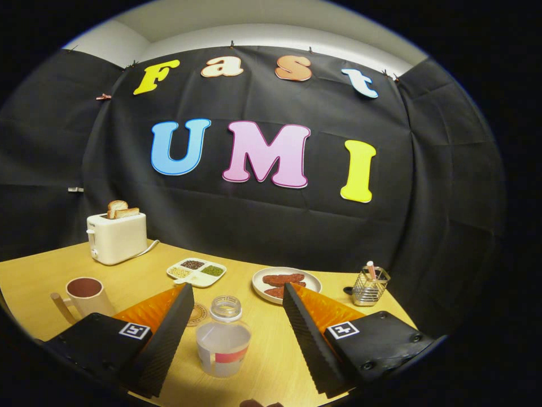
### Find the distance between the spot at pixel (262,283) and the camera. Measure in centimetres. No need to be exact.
Depth: 47 centimetres.

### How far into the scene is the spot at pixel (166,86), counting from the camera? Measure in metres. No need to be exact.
Depth: 0.70 metres.

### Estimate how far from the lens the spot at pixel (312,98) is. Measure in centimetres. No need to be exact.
70 centimetres.

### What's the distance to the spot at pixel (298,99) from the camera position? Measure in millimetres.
The depth is 706 millimetres.

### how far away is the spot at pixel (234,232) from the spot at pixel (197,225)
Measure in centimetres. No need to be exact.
My estimate is 17 centimetres.

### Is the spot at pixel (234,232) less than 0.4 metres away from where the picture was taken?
No.

